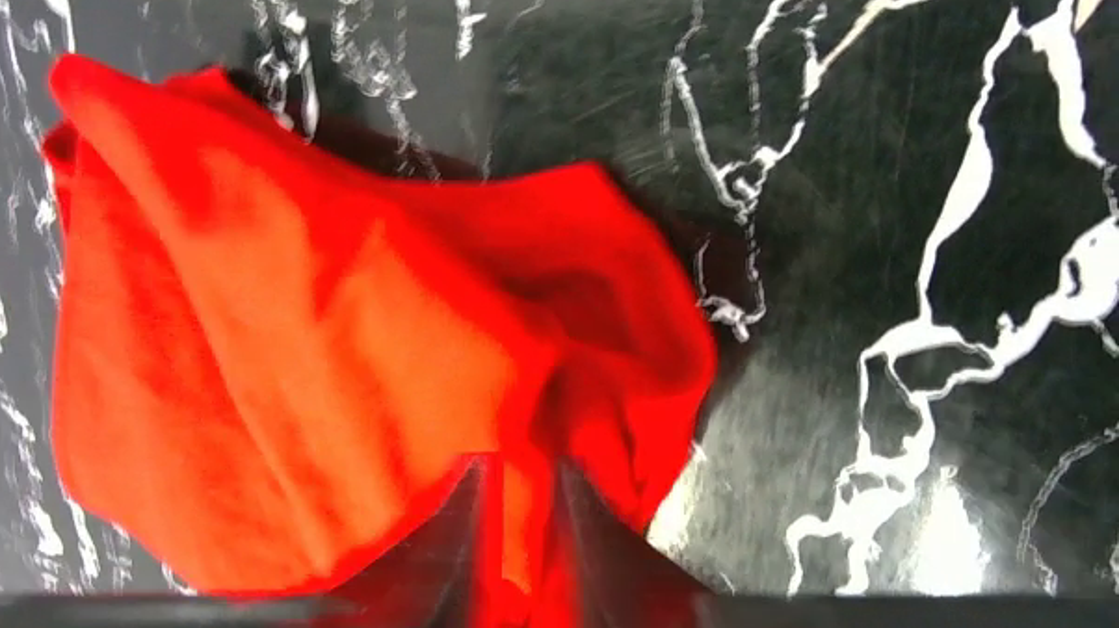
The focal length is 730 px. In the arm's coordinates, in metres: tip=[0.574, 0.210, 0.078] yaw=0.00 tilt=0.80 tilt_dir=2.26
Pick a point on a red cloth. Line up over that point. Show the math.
Red cloth: at (298, 329)
Spot straight below the gripper: (591, 427)
Error right in the image ≈ -0.081 m
Error up in the image ≈ 0.018 m
Image right, in the arm's axes = (cos(yaw), sin(yaw)) = (cos(0.00), sin(0.00)) = (1.000, 0.000)
Image up, in the arm's axes = (-sin(yaw), cos(yaw)) = (0.000, 1.000)
Move = error right * image right + error up * image up = -0.081 * (1.000, 0.000) + 0.018 * (0.000, 1.000) = (-0.081, 0.018) m
Goal = tip + move = (0.574, 0.210) + (-0.081, 0.018) = (0.493, 0.228) m
Distance to move = sqrt((-0.081)^2 + 0.018^2) = 0.083 m
Lined up before the move (within 0.02 m)? 0.083 >= 0.02, so no
